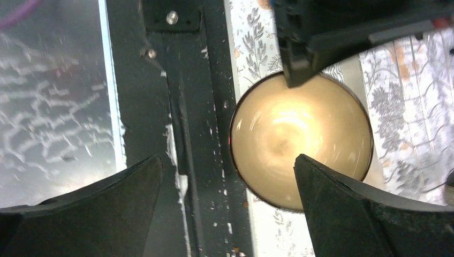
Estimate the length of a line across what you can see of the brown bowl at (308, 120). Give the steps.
True size ≈ 12.7 cm
Edges: (237, 168), (361, 105)
Size in pixels = √((361 − 237)² + (168 − 105)²) = 139 px
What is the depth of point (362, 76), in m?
0.406
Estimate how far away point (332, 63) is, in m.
0.180
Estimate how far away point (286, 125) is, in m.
0.253
